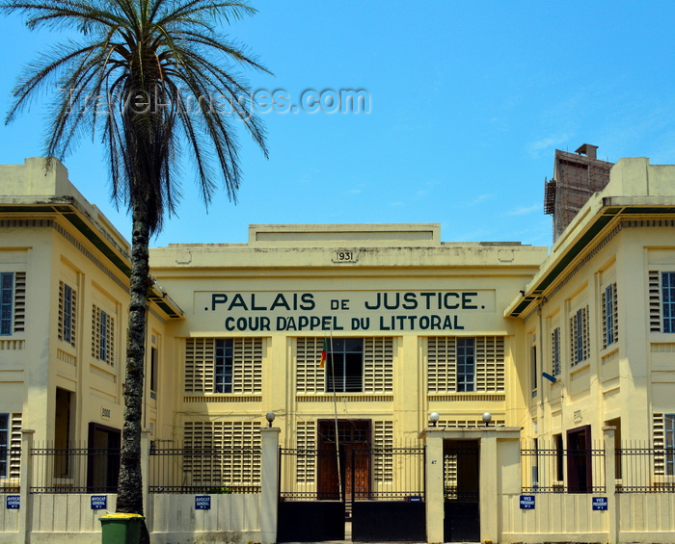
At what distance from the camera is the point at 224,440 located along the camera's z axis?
33.3 metres

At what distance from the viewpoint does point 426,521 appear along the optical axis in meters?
20.8

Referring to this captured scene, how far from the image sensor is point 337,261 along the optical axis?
33.9 metres

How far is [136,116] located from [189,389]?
16489mm

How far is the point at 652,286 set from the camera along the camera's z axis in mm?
21594

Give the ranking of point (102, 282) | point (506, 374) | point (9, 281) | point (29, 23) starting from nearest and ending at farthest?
point (29, 23) < point (9, 281) < point (102, 282) < point (506, 374)

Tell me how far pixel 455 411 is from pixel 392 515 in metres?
12.6

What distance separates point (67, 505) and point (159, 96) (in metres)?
8.44

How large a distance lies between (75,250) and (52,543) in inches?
283

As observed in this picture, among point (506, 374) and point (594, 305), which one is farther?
point (506, 374)

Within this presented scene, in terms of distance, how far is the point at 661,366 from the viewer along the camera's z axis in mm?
21141

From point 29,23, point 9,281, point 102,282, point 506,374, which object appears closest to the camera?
point 29,23

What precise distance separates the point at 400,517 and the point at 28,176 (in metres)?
11.0

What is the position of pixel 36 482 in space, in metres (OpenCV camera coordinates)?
(-6.29, 4.41, 20.47)

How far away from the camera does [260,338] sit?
33875 mm

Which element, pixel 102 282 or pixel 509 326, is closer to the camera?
pixel 102 282

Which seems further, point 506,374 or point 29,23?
point 506,374

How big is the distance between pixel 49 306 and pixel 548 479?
15263mm

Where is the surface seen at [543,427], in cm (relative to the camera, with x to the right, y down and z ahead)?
(631, 478, 3003)

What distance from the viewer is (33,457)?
20.5 metres

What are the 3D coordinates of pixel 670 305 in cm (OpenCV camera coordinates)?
(730, 74, 2148)

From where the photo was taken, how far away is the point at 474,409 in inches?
1312

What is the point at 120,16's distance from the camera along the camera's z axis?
18703 mm
